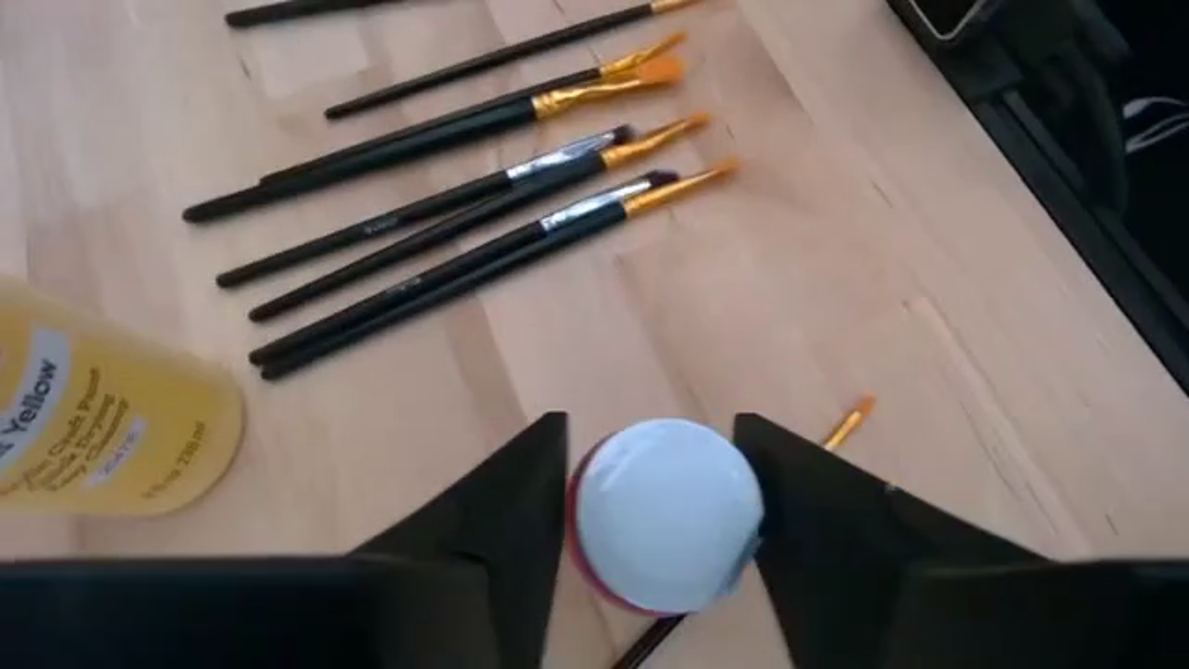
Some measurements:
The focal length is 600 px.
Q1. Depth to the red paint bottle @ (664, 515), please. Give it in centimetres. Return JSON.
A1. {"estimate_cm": 8.2}

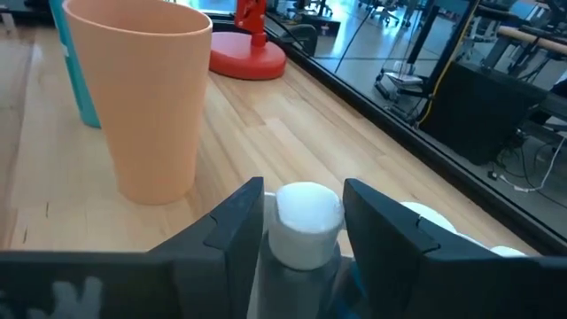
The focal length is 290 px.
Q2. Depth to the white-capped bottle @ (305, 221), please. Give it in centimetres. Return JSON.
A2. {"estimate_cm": 9.9}

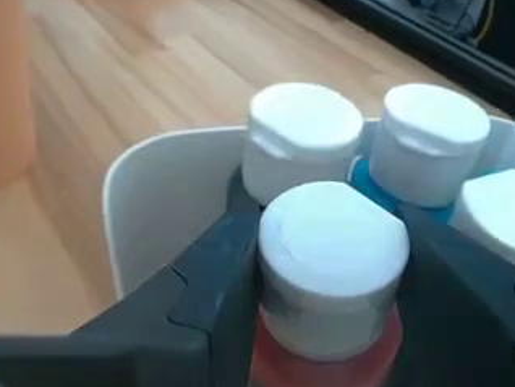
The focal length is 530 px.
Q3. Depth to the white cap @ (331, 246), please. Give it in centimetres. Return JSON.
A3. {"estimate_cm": 9.1}

